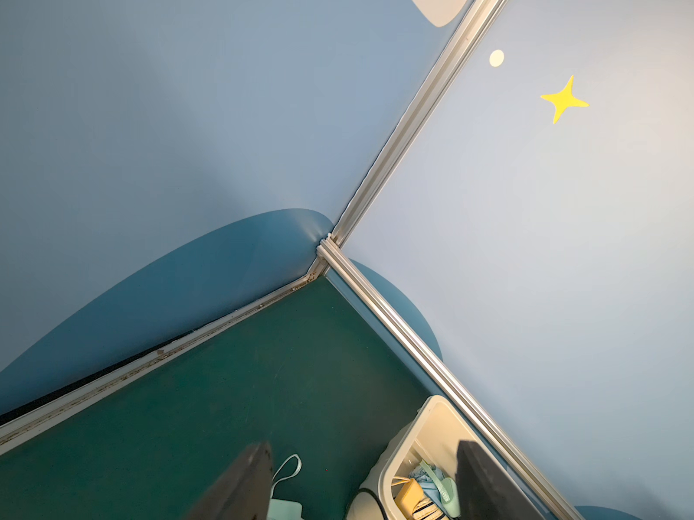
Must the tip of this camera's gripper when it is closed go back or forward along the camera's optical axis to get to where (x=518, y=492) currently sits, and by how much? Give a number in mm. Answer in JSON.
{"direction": "back", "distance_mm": 28}

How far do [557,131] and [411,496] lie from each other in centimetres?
55.2

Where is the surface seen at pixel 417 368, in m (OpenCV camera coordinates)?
(0.161, 0.229, 0.637)

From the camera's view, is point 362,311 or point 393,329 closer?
point 393,329

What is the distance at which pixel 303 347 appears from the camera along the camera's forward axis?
1.791ft

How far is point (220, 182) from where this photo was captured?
319 mm

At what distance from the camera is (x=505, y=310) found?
53.4cm

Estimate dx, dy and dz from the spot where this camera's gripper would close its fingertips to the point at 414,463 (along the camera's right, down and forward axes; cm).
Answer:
(11.4, 28.1, 39.8)

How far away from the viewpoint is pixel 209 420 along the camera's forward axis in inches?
15.88

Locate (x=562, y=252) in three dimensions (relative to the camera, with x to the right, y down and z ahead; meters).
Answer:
(0.356, -0.011, 0.458)

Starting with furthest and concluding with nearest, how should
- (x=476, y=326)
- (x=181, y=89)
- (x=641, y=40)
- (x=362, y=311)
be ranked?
(x=362, y=311) > (x=476, y=326) > (x=641, y=40) > (x=181, y=89)

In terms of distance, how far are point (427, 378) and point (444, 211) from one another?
34.6 centimetres

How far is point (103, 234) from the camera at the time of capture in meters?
0.272

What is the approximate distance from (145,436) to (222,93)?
0.376 meters

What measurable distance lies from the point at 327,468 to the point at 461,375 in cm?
34.5

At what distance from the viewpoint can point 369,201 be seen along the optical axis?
23.77 inches

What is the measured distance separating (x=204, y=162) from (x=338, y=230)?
0.373 meters

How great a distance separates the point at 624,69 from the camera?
37.3 cm

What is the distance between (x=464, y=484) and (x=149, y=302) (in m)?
0.411

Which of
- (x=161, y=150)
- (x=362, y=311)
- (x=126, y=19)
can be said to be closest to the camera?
(x=126, y=19)

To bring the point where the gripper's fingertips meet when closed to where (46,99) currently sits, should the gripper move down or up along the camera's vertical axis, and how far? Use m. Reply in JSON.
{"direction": "up", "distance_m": 0.142}

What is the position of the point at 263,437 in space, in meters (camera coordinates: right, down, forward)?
(-0.120, 0.242, 0.420)

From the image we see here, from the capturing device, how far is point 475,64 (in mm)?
459

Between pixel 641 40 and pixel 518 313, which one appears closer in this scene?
pixel 641 40

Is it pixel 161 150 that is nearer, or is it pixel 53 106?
pixel 53 106

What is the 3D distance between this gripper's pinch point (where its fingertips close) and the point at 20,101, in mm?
248

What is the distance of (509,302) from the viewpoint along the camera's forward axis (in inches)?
20.69
